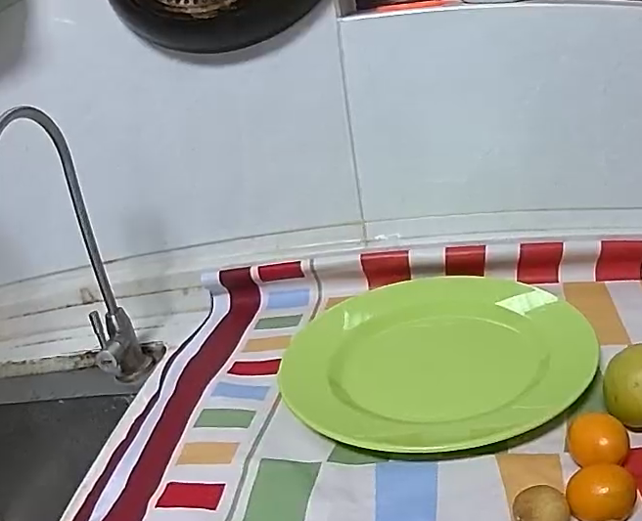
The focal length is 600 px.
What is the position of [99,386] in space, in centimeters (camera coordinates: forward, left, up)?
(53.2, 21.2, -10.6)

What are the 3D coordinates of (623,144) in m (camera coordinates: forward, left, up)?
(0.467, -0.252, 0.111)

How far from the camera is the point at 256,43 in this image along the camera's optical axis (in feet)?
1.639

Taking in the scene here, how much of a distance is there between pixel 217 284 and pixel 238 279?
0.021 meters

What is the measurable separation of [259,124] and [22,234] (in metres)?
0.305

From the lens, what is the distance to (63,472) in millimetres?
545

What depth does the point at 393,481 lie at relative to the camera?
0.315m

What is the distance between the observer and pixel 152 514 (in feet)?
1.061

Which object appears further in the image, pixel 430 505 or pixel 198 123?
pixel 198 123

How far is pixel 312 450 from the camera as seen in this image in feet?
1.167

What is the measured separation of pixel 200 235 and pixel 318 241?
118mm

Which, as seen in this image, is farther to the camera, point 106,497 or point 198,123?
point 198,123

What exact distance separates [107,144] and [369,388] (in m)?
0.360

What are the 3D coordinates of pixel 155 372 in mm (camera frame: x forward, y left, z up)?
(496, 144, -89)

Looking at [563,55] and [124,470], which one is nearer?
[124,470]

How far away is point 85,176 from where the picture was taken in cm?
58.0

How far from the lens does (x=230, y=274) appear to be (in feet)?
1.857

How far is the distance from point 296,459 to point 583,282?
12.05 inches

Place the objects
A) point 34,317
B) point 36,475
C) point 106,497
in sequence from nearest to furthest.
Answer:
1. point 106,497
2. point 36,475
3. point 34,317

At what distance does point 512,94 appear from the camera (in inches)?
18.67

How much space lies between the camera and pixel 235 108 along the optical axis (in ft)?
1.728

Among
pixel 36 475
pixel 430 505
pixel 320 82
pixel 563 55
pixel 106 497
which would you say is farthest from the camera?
pixel 36 475

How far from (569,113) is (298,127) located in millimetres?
230
